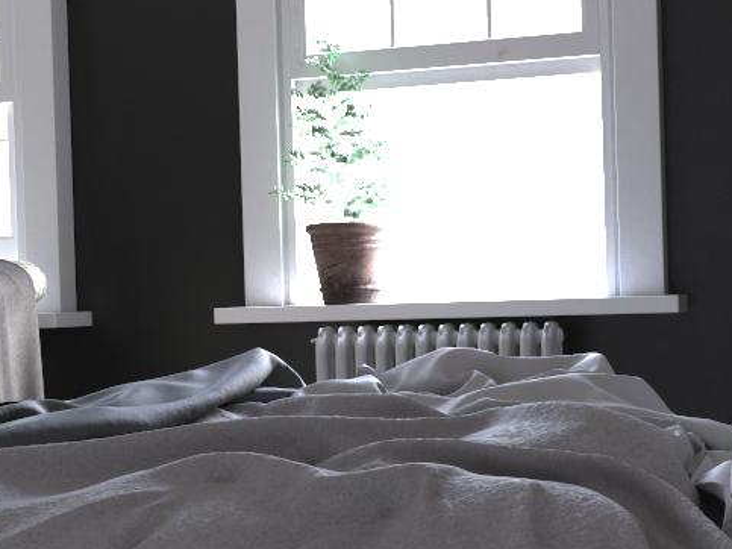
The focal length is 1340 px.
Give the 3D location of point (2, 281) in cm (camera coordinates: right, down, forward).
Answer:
(-138, 3, 521)

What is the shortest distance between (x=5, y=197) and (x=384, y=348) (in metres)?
2.17

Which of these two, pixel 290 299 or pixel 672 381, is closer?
pixel 672 381

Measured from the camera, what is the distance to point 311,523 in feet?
5.59

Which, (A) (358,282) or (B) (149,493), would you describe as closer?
(B) (149,493)

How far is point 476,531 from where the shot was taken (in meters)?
1.58

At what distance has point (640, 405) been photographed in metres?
2.58

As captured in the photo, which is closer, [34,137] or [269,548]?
[269,548]

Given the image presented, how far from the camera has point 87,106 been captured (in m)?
6.41

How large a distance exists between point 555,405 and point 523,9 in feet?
12.1

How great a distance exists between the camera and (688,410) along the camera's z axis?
5419mm

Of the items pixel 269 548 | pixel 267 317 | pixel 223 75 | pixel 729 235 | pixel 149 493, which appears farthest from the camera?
pixel 223 75

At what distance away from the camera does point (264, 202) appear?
19.5 feet

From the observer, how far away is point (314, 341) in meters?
5.70

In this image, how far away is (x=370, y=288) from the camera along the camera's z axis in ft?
18.5

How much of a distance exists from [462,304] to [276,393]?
8.03ft

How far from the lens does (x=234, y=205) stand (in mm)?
6140

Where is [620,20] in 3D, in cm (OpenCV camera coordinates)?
(103, -102, 539)

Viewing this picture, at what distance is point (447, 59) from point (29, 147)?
2.04 metres

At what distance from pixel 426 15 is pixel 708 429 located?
3.61m

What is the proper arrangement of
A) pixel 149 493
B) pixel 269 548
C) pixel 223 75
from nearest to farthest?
pixel 269 548 → pixel 149 493 → pixel 223 75

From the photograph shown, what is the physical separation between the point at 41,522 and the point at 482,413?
0.83 m

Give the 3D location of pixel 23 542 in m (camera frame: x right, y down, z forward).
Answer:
(-0.44, 0.34, 1.75)
